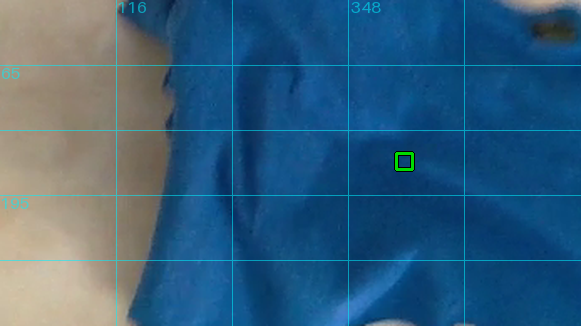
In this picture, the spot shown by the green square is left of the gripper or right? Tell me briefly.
Right!
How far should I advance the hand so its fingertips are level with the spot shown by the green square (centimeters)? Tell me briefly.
12.3 centimetres ahead.
